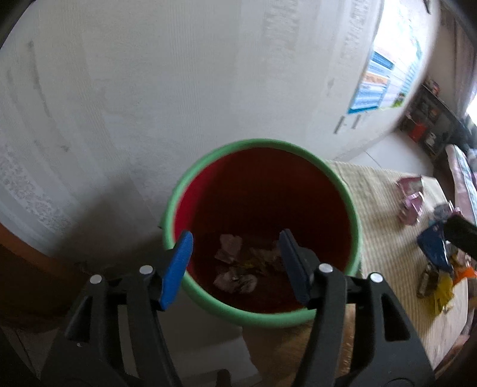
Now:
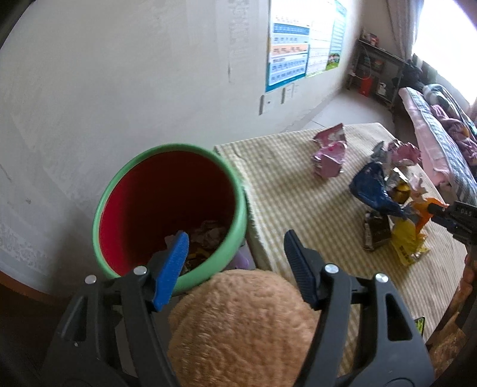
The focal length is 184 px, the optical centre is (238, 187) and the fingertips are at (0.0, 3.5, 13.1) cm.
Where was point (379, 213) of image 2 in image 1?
[436, 268]
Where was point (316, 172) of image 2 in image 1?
[399, 217]
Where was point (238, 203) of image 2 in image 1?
[358, 234]
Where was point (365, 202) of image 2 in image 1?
[428, 255]
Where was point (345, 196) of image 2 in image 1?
[413, 245]
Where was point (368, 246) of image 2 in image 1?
[421, 293]
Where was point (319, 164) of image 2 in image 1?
[404, 211]
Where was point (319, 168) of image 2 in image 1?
[403, 214]
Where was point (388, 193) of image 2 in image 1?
[446, 255]
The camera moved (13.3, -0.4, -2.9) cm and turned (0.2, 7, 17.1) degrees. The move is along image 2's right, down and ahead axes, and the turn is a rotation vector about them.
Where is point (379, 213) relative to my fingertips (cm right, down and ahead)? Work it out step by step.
In image 1: (436, 268)
Lens distortion: too large to triangulate
Estimated depth ≈ 21.0 cm
Right of the camera ≈ 20.9 cm
Down from the camera ≈ 3.8 cm
From the fingertips = (right, down, depth) − fingertips = (20.9, 3.8, 21.0) − (0.0, 3.5, 13.1) = (20.9, 0.3, 7.9) cm
Between the fingers? no
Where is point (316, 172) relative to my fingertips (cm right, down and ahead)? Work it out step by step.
In image 1: (399, 217)
Lens distortion: too large to triangulate
Estimated depth ≈ 30.9 cm
Right of the camera ≈ 14.0 cm
Down from the camera ≈ -2.7 cm
From the fingertips = (right, down, depth) − fingertips = (14.0, -2.7, 30.9) − (0.0, 3.5, 13.1) = (14.0, -6.2, 17.8) cm
Between the fingers? no
